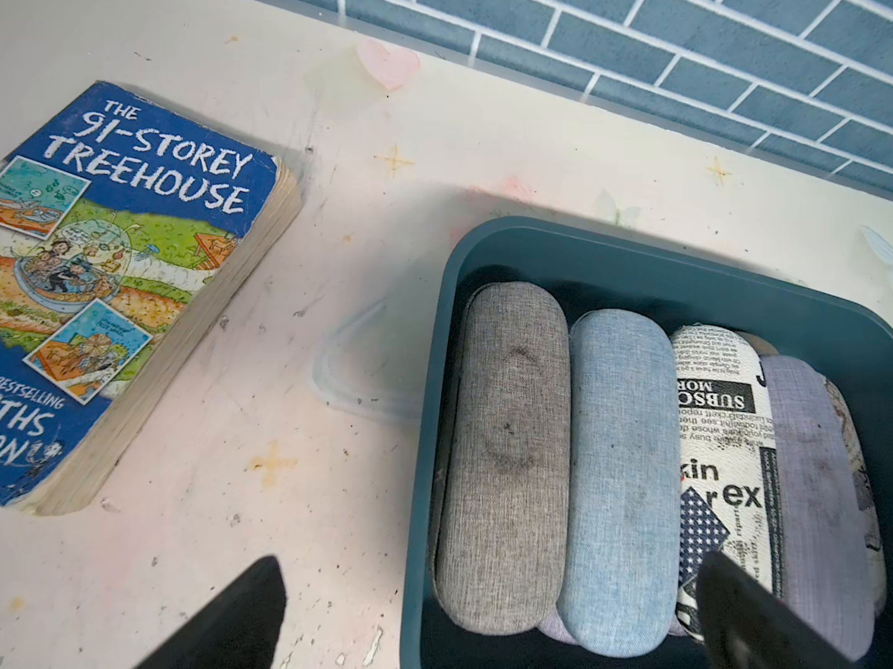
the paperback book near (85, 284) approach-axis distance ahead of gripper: 0.14 metres
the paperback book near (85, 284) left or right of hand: left
